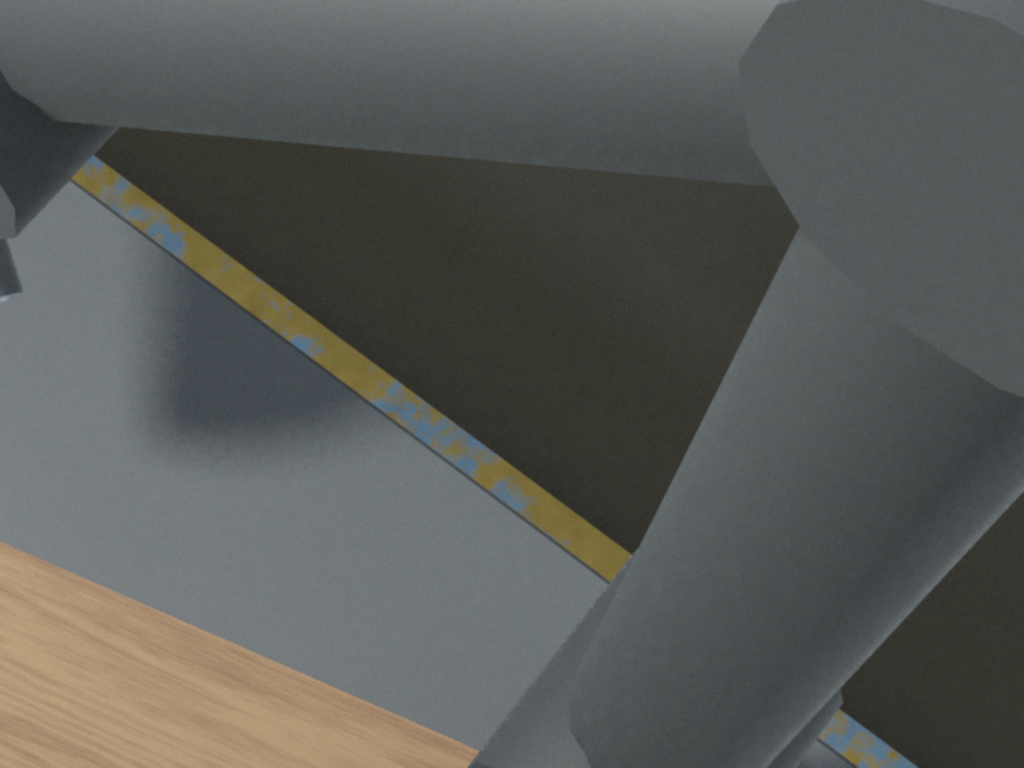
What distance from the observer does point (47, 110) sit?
1.728 feet

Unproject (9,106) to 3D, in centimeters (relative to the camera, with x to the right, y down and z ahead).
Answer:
(-10.7, -5.9, 52.2)

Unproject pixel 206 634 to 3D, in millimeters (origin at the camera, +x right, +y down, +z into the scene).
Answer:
(-117, 96, 935)

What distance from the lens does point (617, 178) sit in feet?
4.79

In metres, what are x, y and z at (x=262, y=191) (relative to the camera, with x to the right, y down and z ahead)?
(-0.193, -0.149, 1.891)

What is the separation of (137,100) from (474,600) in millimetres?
479

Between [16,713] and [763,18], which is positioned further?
[16,713]

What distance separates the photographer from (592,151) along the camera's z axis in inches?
15.65

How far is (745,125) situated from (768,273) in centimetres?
106.7

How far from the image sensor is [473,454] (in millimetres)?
1987

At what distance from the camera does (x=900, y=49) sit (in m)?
0.30

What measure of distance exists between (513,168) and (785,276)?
3.692 ft

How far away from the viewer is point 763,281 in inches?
56.44

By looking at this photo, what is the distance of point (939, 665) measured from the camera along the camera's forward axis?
1.70 meters

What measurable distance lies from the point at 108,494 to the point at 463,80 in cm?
58.5

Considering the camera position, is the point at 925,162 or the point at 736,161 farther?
the point at 736,161

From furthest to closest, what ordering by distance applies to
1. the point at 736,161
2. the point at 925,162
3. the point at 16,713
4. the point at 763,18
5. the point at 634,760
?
the point at 16,713
the point at 634,760
the point at 736,161
the point at 763,18
the point at 925,162

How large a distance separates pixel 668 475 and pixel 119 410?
83.8 cm

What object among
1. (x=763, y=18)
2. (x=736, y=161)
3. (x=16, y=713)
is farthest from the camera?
(x=16, y=713)

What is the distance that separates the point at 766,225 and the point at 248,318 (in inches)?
18.25

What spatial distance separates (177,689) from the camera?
0.93 m

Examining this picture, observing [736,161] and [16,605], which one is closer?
[736,161]

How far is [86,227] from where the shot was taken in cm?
101.1
